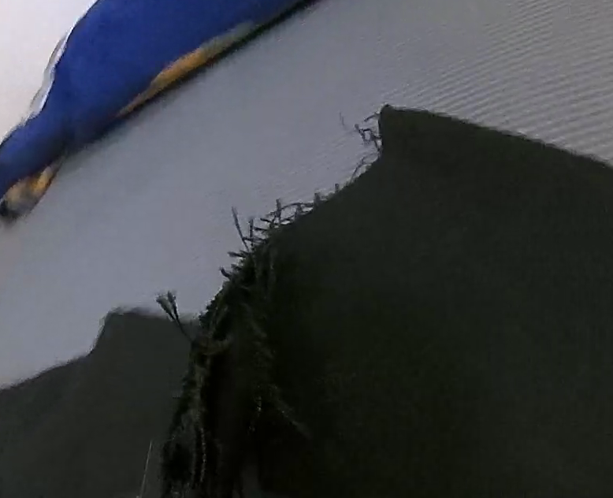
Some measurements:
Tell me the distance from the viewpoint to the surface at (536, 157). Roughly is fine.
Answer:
about 19 centimetres
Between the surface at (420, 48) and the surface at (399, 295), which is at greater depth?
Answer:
the surface at (420, 48)
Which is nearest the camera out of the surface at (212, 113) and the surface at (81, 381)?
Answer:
the surface at (81, 381)
